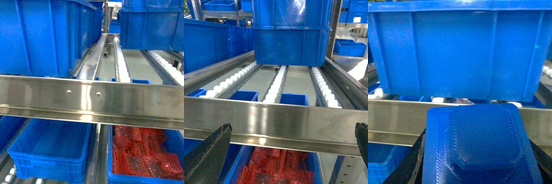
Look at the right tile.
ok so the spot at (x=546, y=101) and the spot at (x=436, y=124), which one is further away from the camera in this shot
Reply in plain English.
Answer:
Comparing the spot at (x=546, y=101) with the spot at (x=436, y=124), the object at greater depth is the spot at (x=546, y=101).
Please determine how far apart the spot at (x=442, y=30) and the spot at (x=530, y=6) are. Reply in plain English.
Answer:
The distance of the spot at (x=442, y=30) from the spot at (x=530, y=6) is about 13.3 cm.
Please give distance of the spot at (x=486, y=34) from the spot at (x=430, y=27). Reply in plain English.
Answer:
The estimated distance from the spot at (x=430, y=27) to the spot at (x=486, y=34) is 9.1 cm.
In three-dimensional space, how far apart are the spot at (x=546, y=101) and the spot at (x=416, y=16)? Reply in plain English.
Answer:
In the real scene, the spot at (x=546, y=101) and the spot at (x=416, y=16) are separated by 30.5 cm, point to point.
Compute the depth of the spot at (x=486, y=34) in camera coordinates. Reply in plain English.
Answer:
The distance between the lens and the spot at (x=486, y=34) is 24.9 cm.
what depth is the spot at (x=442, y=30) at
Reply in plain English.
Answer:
Along the camera's viewing axis, the spot at (x=442, y=30) is 25.3 cm out.
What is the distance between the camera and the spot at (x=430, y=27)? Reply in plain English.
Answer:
From the viewpoint of this photo, the spot at (x=430, y=27) is 25.2 cm away.
